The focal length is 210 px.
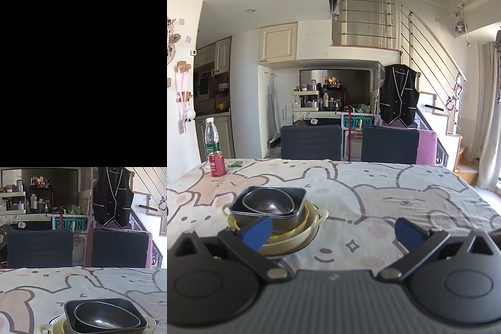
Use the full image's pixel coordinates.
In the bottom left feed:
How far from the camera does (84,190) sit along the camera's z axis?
8.170 feet

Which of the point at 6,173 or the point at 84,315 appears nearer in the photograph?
the point at 84,315

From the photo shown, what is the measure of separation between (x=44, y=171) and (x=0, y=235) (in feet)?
3.288

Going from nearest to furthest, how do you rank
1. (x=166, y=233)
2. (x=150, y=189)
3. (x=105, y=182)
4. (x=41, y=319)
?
(x=41, y=319)
(x=105, y=182)
(x=150, y=189)
(x=166, y=233)

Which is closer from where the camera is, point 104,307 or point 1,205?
point 104,307

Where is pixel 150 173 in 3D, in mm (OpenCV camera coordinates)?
(839, -981, 2356)

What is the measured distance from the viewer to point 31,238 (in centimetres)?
114.1

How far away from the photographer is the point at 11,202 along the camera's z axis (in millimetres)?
2221

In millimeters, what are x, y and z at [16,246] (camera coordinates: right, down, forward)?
(-373, -29, 1122)

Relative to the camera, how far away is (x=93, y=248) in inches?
53.51

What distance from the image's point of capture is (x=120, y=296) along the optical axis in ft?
2.099

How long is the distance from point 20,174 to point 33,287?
7.052ft

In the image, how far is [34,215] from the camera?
223.8cm

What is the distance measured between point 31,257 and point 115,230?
1.892ft

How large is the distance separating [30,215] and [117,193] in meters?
0.992

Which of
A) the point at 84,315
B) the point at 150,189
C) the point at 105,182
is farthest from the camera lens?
the point at 150,189

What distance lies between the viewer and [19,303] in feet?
1.778

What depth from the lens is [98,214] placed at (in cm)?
227.2

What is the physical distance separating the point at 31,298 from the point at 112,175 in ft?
6.440

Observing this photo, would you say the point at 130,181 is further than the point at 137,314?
Yes

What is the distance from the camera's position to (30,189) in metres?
2.289

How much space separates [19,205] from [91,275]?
1.721m

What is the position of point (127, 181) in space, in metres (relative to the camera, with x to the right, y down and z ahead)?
(0.512, -0.799, 2.248)
